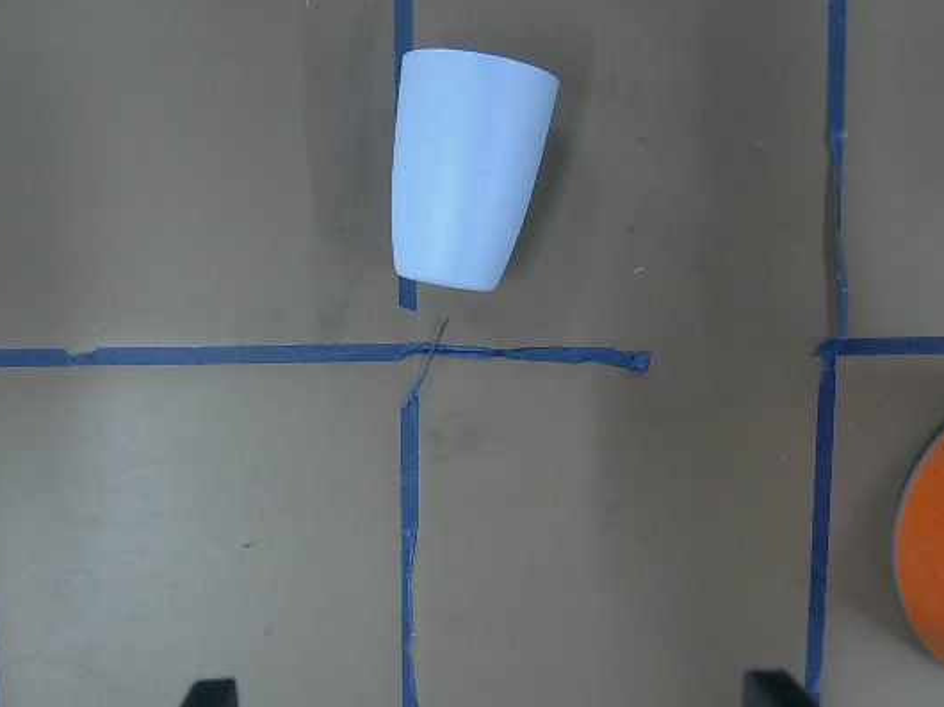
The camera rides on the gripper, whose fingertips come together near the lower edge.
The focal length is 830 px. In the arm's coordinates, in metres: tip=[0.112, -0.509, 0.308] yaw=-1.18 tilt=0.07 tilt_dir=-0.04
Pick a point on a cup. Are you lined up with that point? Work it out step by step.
Cup: at (474, 109)
Spot straight below the gripper: (434, 479)
Gap right in the picture: about 0.021 m
Gap up in the picture: about 0.183 m
Picture right, in the arm's axes = (cos(yaw), sin(yaw)) = (cos(-1.18), sin(-1.18)) = (0.381, -0.925)
Picture up, in the arm's axes = (-sin(yaw), cos(yaw)) = (0.925, 0.381)
Move = gap right * picture right + gap up * picture up = 0.021 * (0.381, -0.925) + 0.183 * (0.925, 0.381) = (0.177, 0.050) m
New position = tip + move = (0.112, -0.509) + (0.177, 0.050) = (0.289, -0.459) m
Distance to move = sqrt(0.177^2 + 0.050^2) = 0.184 m
Lined up (within 0.02 m)? 0.184 >= 0.02, so no
